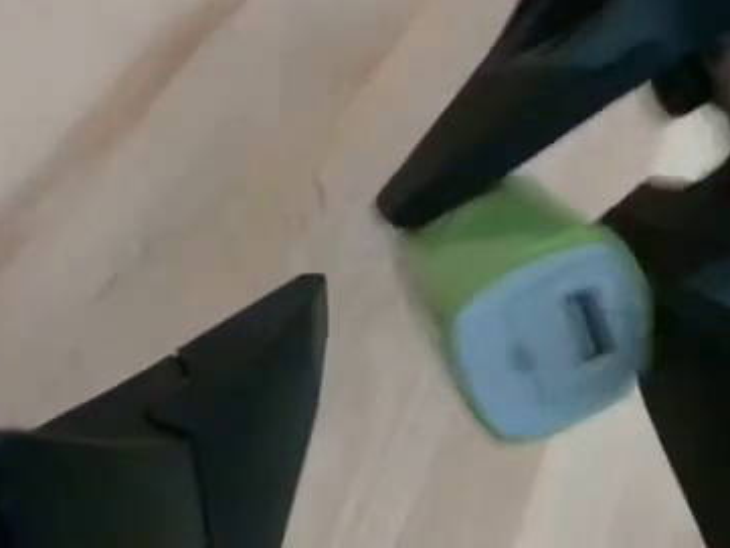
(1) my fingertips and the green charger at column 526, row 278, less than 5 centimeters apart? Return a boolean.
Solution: True
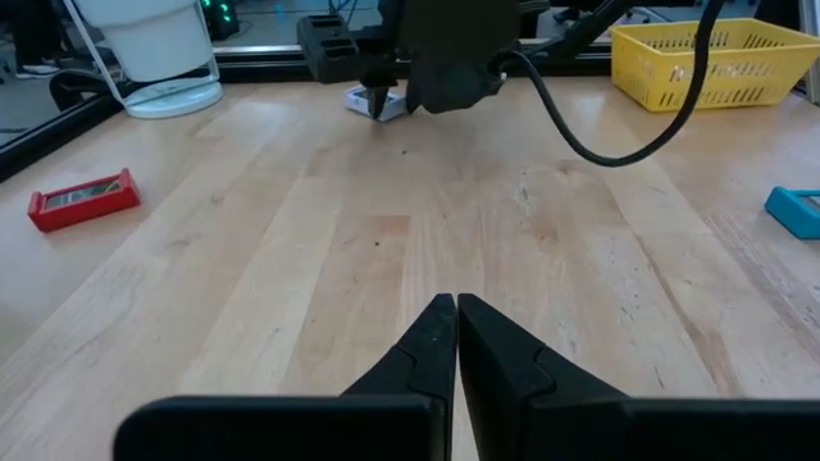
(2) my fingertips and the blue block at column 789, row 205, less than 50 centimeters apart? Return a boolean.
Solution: True
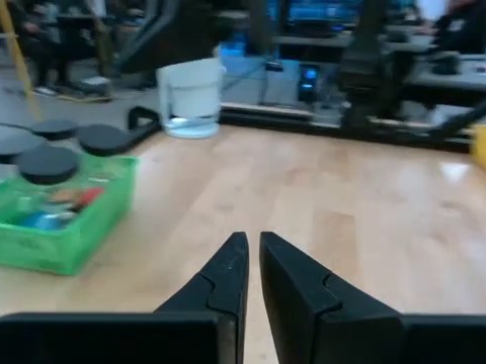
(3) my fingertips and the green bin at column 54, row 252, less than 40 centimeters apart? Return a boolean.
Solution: True
